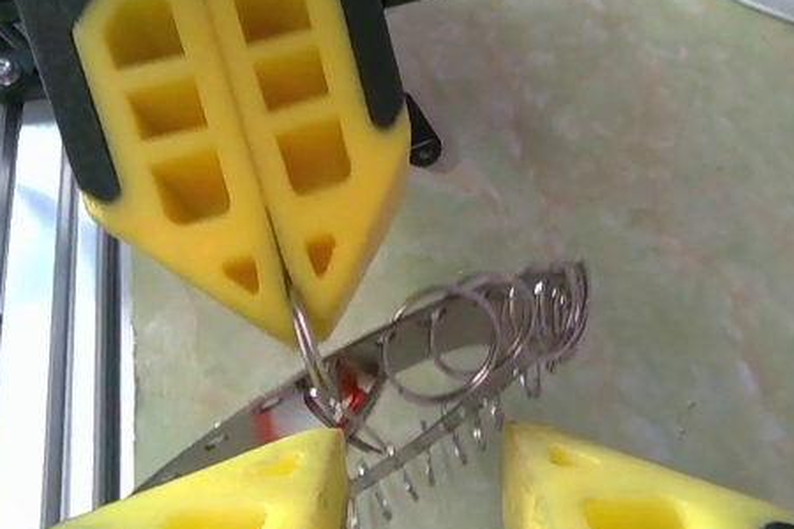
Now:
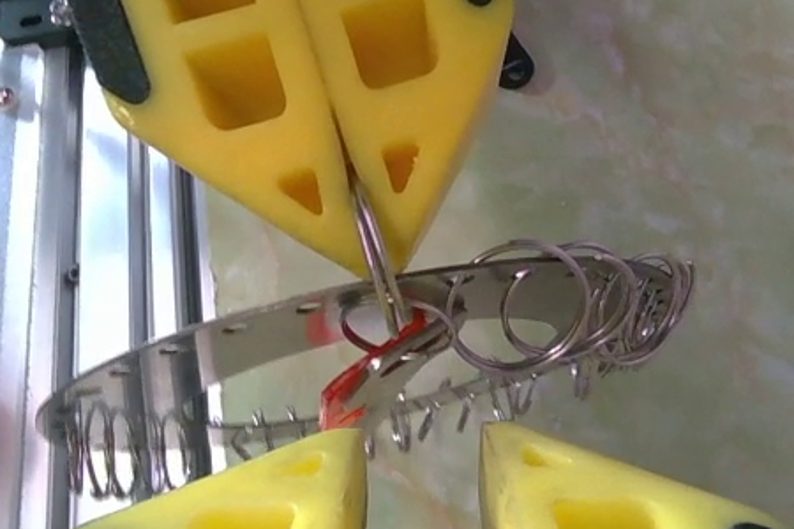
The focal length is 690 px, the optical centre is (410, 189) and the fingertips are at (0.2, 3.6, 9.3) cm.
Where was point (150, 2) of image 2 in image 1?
[124, 124]
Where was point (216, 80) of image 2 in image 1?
[173, 184]
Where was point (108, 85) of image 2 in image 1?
[86, 188]
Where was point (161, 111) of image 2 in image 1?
[128, 209]
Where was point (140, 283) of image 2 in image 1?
[62, 335]
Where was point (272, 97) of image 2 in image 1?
[219, 198]
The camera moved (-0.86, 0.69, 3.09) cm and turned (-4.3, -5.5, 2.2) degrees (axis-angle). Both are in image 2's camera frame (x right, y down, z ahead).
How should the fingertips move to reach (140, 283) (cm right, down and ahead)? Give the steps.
Same point in image 1: (62, 335)
Lens distortion: small, but the point shifts too little to triangulate reliably
Depth by eye ≈ 27.7 cm
Right of the camera = (x - centre x) * depth / focal length = (140 - 410) * 27.7 / 690 = -10.8 cm
Down from the camera = (y - centre y) * depth / focal length = (283 - 189) * 27.7 / 690 = 3.8 cm
From the fingertips = (right, down, depth) - fingertips = (-10.8, 3.8, 27.7) - (0.2, 3.6, 9.3) = (-11.0, 0.2, 18.4) cm
If I closed now, would that point be between the fingertips? no
